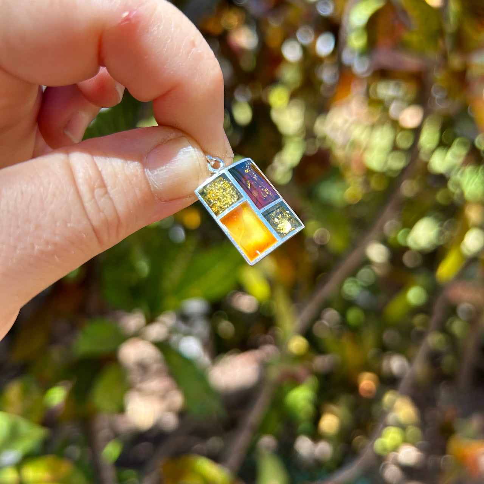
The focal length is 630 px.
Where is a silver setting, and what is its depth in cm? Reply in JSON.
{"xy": [251, 204], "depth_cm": 14.7}
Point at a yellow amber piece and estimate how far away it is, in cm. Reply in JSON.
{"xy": [248, 231], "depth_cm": 14.7}
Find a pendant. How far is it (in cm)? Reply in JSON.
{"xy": [247, 208], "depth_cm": 14.7}
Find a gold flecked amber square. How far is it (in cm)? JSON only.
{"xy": [220, 194], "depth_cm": 14.5}
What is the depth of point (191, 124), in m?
0.141
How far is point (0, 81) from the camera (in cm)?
13.4
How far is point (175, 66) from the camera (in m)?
0.134
